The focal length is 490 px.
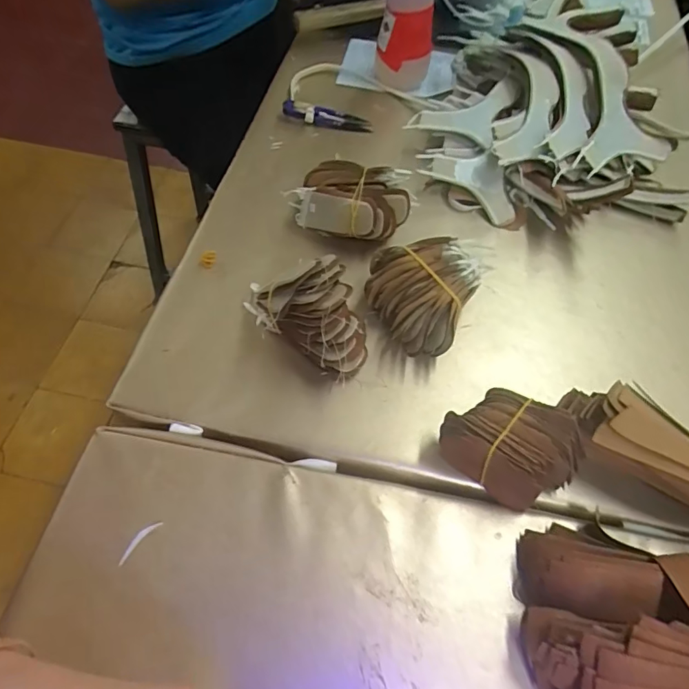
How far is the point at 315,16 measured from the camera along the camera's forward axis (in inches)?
21.10

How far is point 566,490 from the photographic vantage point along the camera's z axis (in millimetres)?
344

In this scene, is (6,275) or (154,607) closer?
(154,607)

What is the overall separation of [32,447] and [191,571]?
3.005 feet

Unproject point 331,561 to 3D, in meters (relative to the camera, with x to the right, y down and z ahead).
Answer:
(-0.008, 0.137, 0.306)

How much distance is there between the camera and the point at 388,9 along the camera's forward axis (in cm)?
49.8

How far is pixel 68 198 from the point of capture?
1.289 metres

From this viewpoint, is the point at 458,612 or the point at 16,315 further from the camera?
the point at 16,315

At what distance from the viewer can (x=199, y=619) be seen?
287mm

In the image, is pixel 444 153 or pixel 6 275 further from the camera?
pixel 6 275

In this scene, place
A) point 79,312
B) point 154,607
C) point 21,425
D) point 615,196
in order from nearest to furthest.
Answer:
point 154,607, point 615,196, point 21,425, point 79,312

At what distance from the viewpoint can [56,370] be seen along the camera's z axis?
106.6 cm

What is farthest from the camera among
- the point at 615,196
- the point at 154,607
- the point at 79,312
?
the point at 79,312

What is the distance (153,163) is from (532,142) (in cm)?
110.2

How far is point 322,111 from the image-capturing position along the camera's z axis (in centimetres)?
51.5

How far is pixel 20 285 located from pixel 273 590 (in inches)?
44.49

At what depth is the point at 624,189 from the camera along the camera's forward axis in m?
0.406

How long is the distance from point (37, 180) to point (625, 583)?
4.997ft

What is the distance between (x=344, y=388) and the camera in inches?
14.72

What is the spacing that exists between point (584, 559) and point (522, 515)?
5.6 centimetres

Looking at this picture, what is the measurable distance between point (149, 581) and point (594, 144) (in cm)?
50.3

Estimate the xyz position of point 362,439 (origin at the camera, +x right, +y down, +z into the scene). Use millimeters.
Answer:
(13, 70, 357)

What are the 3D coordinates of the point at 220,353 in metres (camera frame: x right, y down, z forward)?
(-0.098, 0.007, 0.384)
